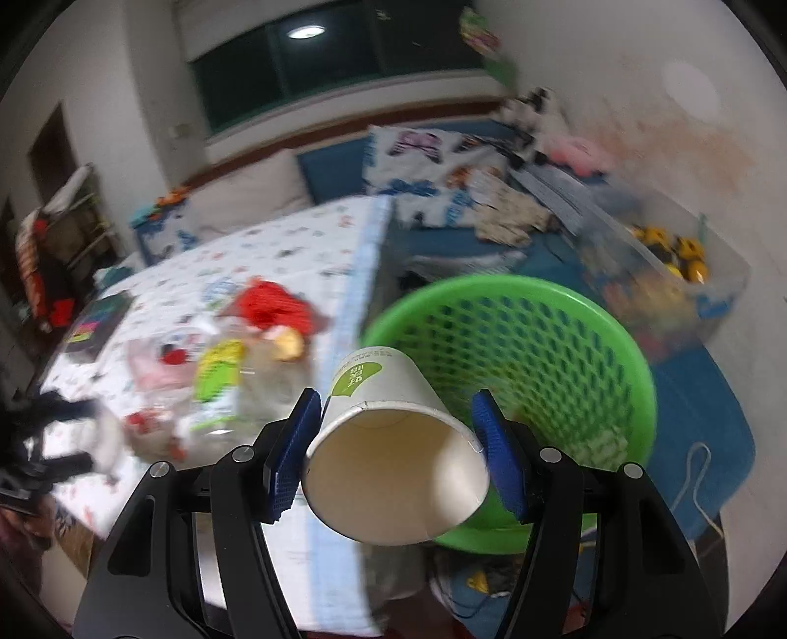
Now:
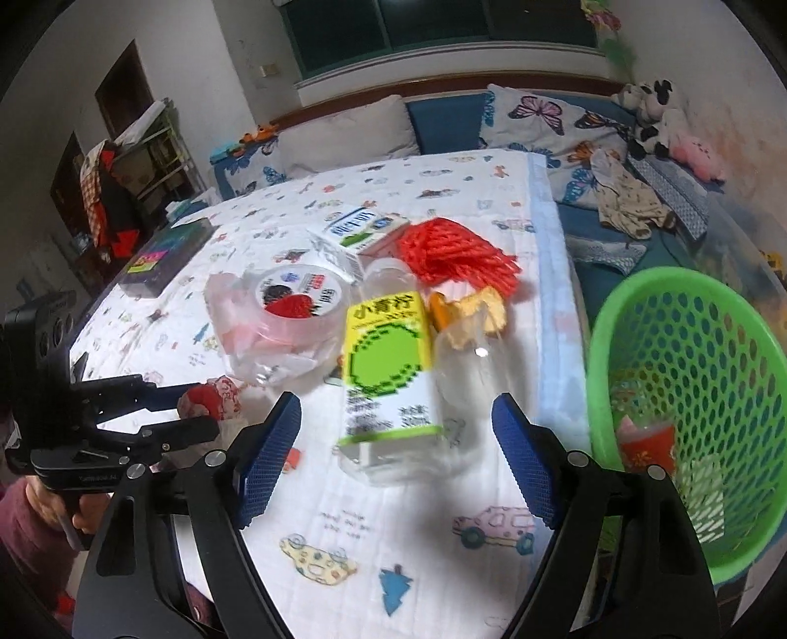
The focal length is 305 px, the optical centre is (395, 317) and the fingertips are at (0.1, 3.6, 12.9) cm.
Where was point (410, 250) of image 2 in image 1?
[244, 309]
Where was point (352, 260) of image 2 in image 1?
[214, 320]
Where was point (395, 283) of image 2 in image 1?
[231, 334]
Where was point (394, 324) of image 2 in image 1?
[221, 361]
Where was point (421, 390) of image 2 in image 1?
[229, 398]
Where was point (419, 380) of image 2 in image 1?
[230, 393]
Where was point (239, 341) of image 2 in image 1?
[148, 384]
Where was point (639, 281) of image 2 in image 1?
[420, 297]
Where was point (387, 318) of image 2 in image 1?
[218, 357]
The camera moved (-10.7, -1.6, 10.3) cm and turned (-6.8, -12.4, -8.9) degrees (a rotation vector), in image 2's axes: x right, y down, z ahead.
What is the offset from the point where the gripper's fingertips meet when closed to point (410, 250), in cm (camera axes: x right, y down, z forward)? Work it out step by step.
Same point in image 1: (244, 309)
Lens distortion: too large to triangulate
Estimated depth ≈ 24.4 cm
Right of the camera = (x - centre x) * depth / focal length = (410 - 395) * 24.4 / 305 = 1.2 cm
Down from the camera = (y - centre y) * depth / focal length = (250 - 317) * 24.4 / 305 = -5.4 cm
Offset = (right, down, depth) - fingertips = (1.2, -5.4, 24.4) - (0.1, 3.6, 12.9) = (1.1, -9.0, 11.5) cm
Between the fingers? no
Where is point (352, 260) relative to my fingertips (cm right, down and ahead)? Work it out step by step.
Same point in image 1: (214, 320)
Lens distortion: too large to triangulate
Estimated depth ≈ 26.6 cm
Right of the camera ≈ -3.9 cm
Down from the camera ≈ -5.1 cm
Offset = (right, down, depth) - fingertips = (-3.9, -5.1, 26.6) - (0.1, 3.6, 12.9) = (-4.0, -8.7, 13.7) cm
Between the fingers? no
